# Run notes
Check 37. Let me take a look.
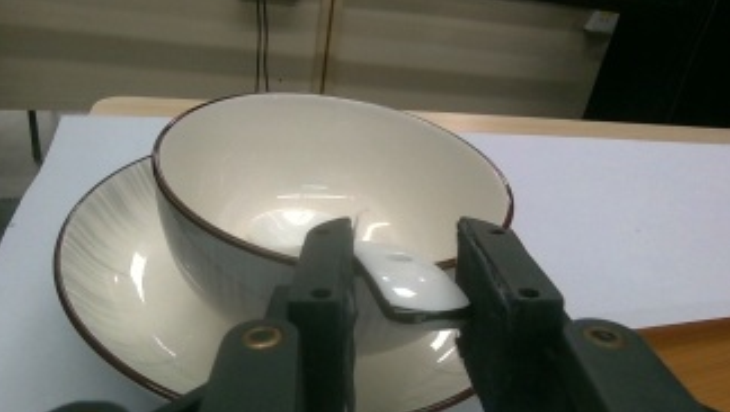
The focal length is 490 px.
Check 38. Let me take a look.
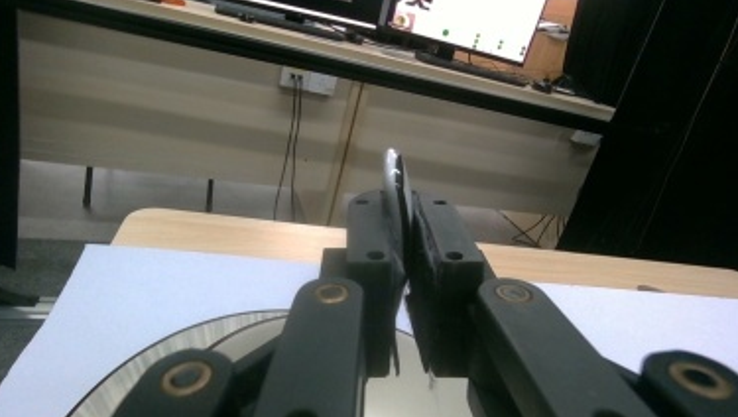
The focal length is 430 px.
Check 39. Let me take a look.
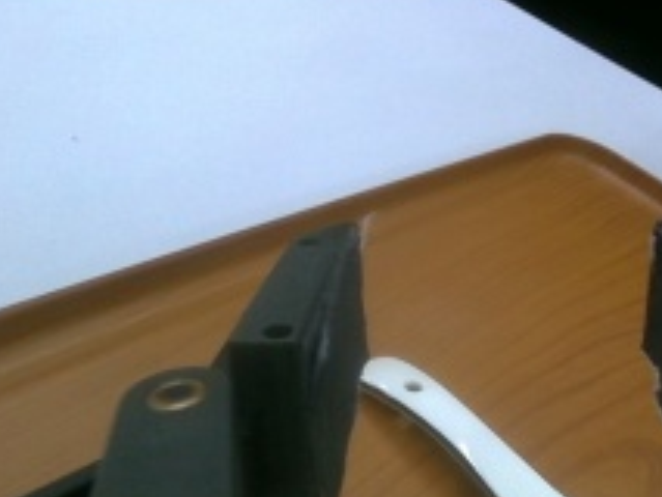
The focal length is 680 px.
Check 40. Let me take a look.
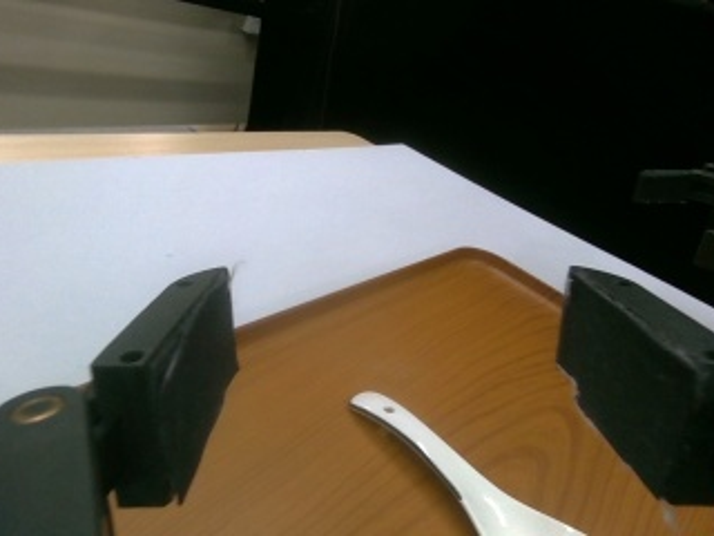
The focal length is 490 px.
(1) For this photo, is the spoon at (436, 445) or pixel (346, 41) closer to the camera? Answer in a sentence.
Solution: In this photo, of the spoon at (436, 445) and pixel (346, 41), the one closer to the camera is the spoon at (436, 445).
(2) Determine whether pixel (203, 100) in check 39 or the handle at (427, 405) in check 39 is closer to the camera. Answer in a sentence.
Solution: Comparing pixel (203, 100) in check 39 and the handle at (427, 405) in check 39, the smaller distance from the camera belongs to the handle at (427, 405) in check 39.
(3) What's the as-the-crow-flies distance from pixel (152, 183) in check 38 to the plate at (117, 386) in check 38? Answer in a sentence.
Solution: Measured point to point, pixel (152, 183) in check 38 and the plate at (117, 386) in check 38 are 5.5 ft apart.
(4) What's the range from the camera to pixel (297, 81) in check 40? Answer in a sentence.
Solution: The depth at pixel (297, 81) in check 40 is 4.8 ft.
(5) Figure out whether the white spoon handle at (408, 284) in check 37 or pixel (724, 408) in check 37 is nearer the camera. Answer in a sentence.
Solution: When pixel (724, 408) in check 37 and the white spoon handle at (408, 284) in check 37 are compared by distance to the camera, the closer is the white spoon handle at (408, 284) in check 37.
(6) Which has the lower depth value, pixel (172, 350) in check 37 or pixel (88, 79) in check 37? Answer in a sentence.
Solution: Checking pixel (172, 350) in check 37 against pixel (88, 79) in check 37, the one with less depth is pixel (172, 350) in check 37.
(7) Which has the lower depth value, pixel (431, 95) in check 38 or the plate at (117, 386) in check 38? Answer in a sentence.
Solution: From the camera's viewpoint, the closer of pixel (431, 95) in check 38 and the plate at (117, 386) in check 38 is the plate at (117, 386) in check 38.
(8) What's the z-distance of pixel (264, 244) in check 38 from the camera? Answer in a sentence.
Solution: The camera is separated from pixel (264, 244) in check 38 by 1.2 ft.
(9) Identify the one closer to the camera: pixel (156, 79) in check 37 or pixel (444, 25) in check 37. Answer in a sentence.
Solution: Of pixel (156, 79) in check 37 and pixel (444, 25) in check 37, the lower depth value goes to pixel (156, 79) in check 37.
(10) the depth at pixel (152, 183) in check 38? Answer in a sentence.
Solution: The range from the camera to pixel (152, 183) in check 38 is 5.4 ft.
